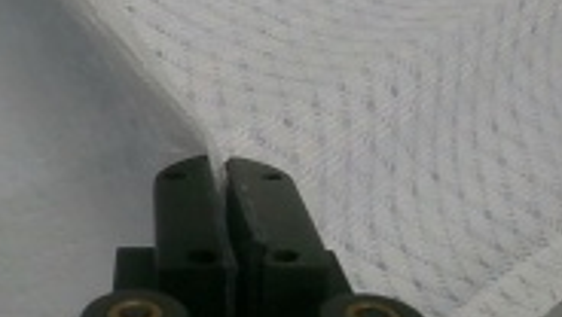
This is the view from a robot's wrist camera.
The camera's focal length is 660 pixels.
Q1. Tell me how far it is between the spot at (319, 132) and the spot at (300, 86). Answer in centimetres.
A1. Best guess: 1.2 centimetres.

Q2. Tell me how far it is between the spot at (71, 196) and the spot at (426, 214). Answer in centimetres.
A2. Best guess: 7.1 centimetres.

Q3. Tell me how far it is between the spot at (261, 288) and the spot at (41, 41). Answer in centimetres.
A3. Best guess: 8.2 centimetres.

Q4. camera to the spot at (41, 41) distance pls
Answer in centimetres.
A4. 13.4 centimetres from the camera.

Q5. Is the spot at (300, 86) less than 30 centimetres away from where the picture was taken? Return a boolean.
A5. true

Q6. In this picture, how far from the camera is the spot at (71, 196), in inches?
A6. 4.9 inches from the camera.

